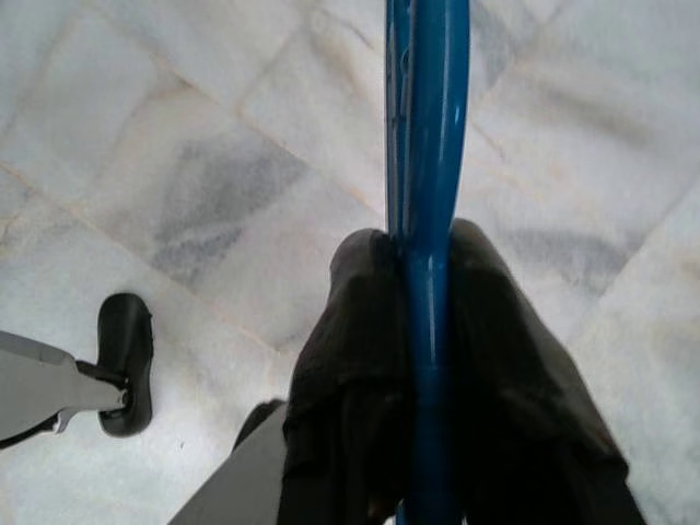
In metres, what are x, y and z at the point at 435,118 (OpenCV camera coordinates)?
(0.013, -0.020, 0.066)

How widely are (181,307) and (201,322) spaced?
36mm

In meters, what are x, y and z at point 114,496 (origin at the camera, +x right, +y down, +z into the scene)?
(-0.326, 0.337, 0.613)

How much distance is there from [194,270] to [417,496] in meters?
0.60

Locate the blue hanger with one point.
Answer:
(426, 121)

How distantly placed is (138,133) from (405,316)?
659 mm

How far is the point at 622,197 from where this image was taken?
2.137ft

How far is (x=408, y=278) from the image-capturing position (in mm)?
71

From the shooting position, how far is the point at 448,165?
2.64 inches

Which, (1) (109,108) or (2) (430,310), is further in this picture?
(1) (109,108)

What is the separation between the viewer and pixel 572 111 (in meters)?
0.64

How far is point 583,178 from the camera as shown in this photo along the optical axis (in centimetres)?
64.7

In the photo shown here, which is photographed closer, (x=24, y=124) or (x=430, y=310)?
(x=430, y=310)

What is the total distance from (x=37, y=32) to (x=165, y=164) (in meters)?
0.26

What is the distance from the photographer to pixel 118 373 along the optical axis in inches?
21.47

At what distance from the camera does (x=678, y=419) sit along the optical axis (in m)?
0.65

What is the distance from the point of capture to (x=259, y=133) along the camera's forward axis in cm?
62.7
